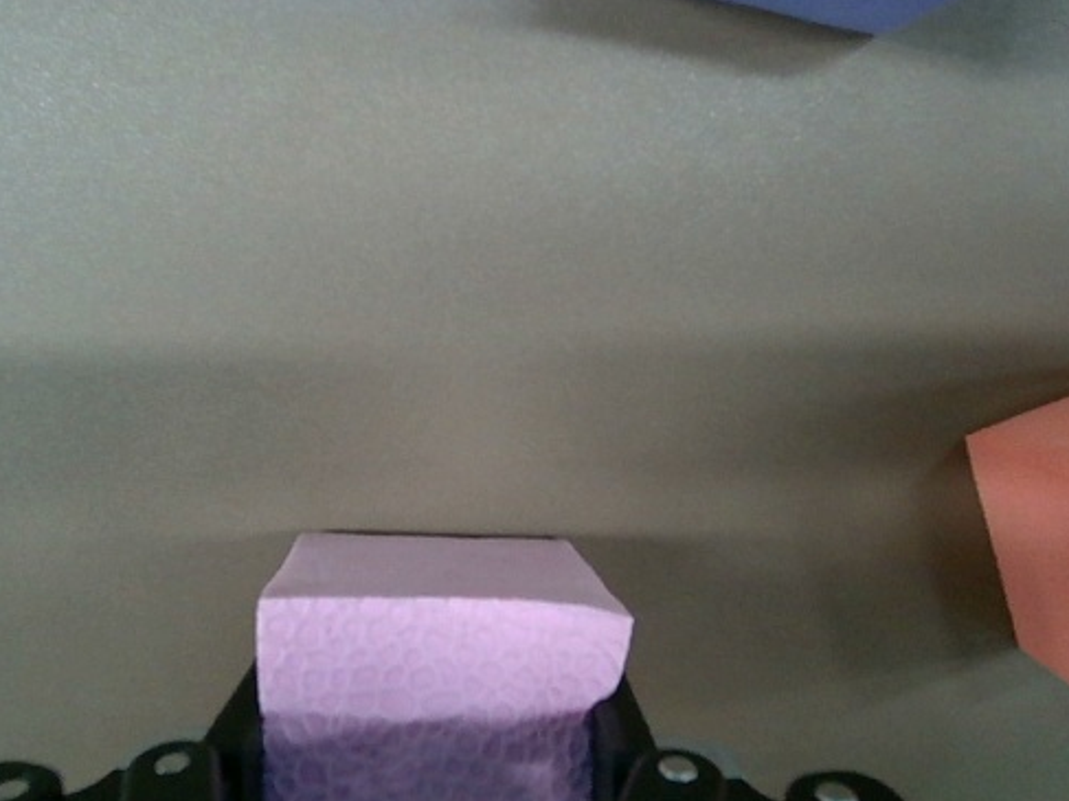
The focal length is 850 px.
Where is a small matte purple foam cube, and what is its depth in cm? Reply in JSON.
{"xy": [435, 670], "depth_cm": 12.8}
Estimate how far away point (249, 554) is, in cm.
19.2
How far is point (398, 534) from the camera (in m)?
0.192
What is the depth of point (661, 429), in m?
0.191
